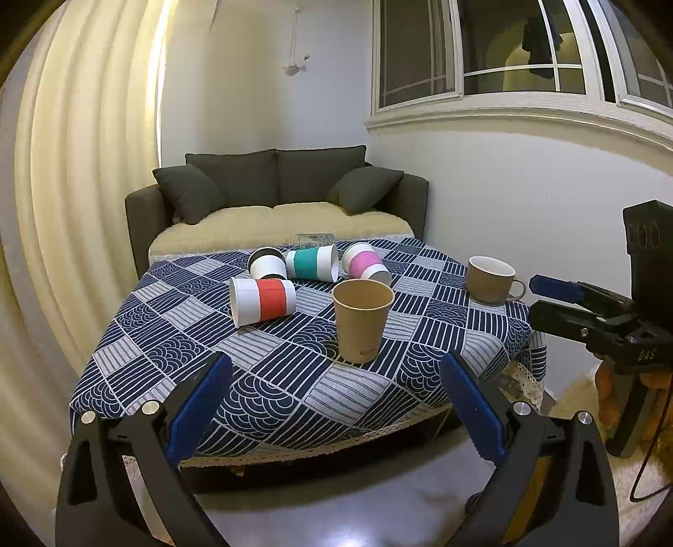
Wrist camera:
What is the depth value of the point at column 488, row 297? It's about 43.3 centimetres away.
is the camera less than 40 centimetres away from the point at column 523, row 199 no
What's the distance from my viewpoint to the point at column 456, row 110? Roughly 79.9 centimetres.
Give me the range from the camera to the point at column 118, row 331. Maybe 31.5 centimetres.
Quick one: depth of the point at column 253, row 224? About 101.5 centimetres.
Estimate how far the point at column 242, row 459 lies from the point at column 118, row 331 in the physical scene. Straight line: 29.3 centimetres.
